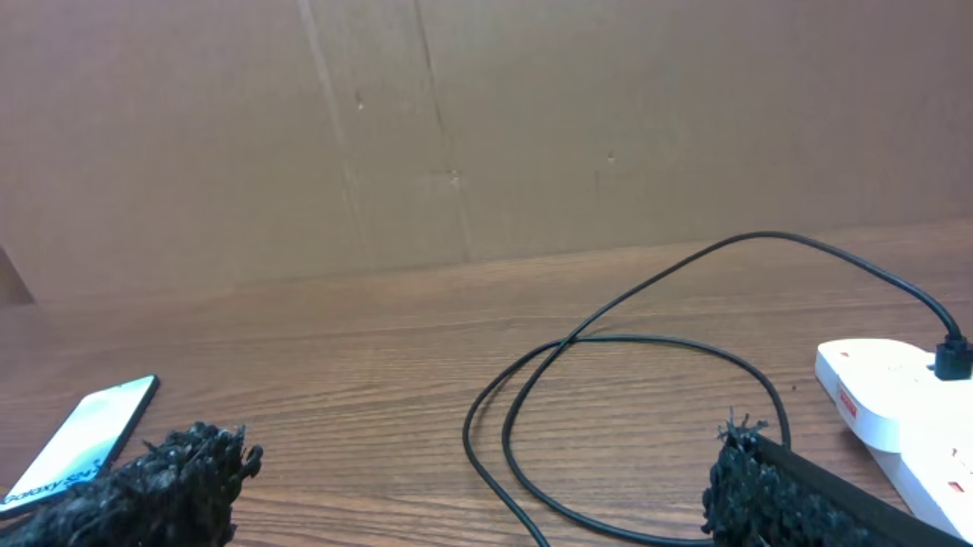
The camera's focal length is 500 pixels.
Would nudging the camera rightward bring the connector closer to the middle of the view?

yes

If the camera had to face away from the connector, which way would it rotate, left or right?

left

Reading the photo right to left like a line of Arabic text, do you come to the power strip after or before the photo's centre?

before

